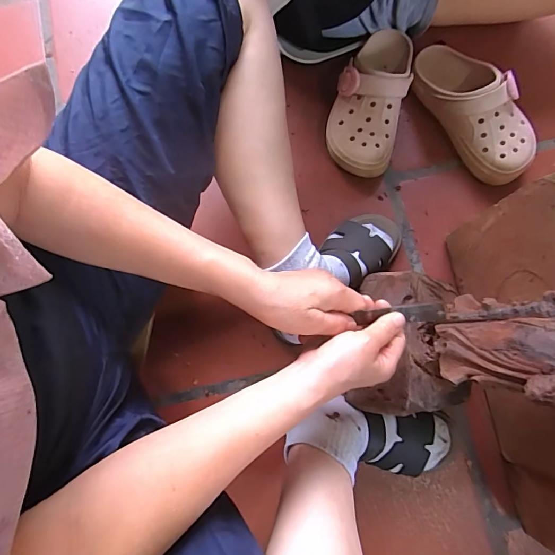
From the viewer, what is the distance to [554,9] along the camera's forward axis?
0.576 meters

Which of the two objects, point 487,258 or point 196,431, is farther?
point 487,258

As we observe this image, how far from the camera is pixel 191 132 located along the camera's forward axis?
1.284ft

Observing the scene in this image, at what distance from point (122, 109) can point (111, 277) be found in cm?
16.2

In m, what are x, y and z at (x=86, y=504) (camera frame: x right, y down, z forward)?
(-0.131, 0.156, 0.266)

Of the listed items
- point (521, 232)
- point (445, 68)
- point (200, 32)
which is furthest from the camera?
point (445, 68)

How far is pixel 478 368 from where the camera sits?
374 mm

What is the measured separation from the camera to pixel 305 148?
64.2cm

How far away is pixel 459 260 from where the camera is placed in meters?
0.560

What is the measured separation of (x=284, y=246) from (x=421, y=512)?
417 mm

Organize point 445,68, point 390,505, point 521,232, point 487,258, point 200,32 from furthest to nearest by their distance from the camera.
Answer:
point 445,68, point 390,505, point 487,258, point 521,232, point 200,32

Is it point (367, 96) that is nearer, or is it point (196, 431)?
point (196, 431)

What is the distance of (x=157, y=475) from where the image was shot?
0.917 feet

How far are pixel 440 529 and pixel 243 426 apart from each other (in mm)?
397

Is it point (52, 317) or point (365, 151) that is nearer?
point (52, 317)

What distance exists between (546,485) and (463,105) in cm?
50.9

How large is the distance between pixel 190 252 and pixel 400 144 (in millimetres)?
469

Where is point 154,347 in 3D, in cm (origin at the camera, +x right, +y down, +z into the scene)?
(-18.5, 10.5, 58.4)

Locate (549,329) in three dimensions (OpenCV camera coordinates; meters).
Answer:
(0.238, 0.046, 0.340)

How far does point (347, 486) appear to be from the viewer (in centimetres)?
39.9

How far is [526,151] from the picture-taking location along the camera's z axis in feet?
1.864

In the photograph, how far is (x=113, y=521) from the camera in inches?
10.21
